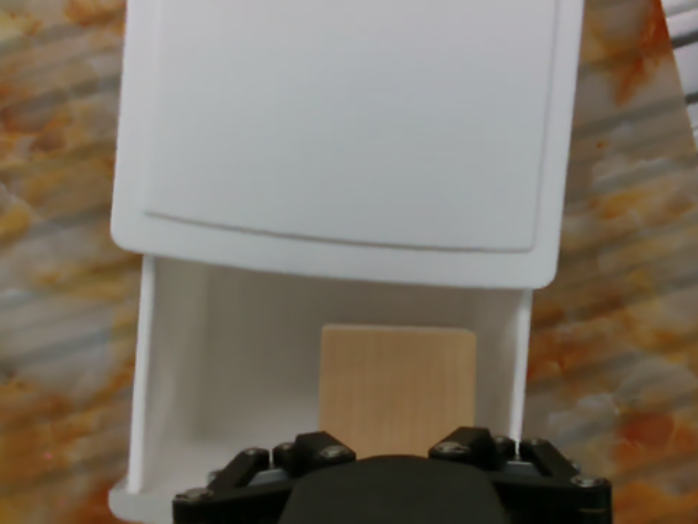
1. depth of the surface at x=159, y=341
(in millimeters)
That's 298 mm.
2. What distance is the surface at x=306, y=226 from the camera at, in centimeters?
24.8 cm.
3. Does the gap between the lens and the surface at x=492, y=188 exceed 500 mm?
Nope.
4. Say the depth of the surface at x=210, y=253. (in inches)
The camera is 9.8 in from the surface at x=210, y=253.
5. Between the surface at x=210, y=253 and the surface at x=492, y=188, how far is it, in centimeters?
Around 10.9 cm, point to point.
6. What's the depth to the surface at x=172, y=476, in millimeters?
It's 319 mm away.
